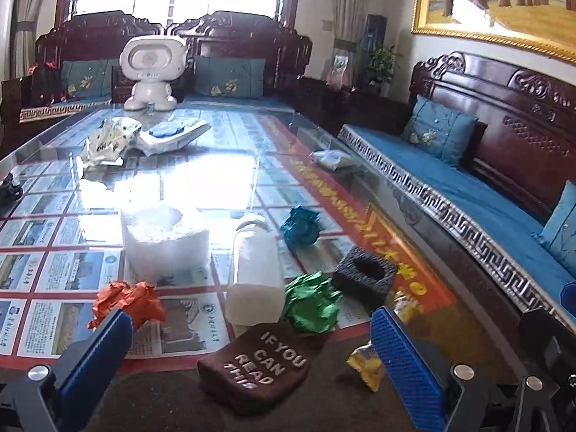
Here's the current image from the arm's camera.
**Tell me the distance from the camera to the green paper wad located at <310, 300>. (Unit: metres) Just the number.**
0.263

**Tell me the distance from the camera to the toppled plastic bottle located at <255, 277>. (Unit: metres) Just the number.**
0.248

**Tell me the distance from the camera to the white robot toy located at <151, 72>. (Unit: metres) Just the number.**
0.951

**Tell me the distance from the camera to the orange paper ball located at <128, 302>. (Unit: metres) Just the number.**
0.220

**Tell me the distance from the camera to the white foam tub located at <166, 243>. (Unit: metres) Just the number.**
0.281

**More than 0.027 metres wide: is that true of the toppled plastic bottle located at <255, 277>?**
Yes.

